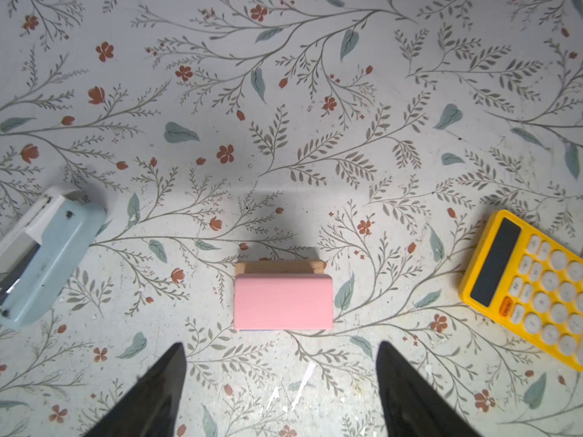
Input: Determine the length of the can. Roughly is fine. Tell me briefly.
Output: The camera can't see the can from here.
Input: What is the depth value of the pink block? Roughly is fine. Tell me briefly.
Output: Around 6 in.
